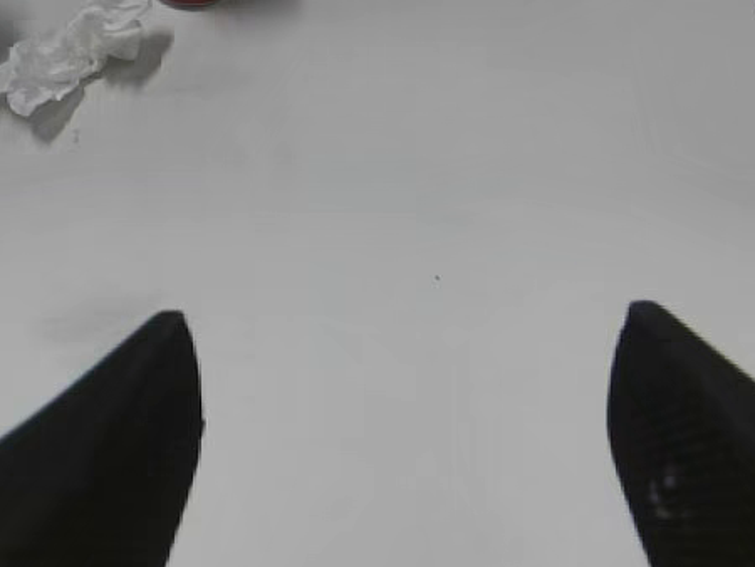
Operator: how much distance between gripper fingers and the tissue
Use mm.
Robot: Roughly 371 millimeters
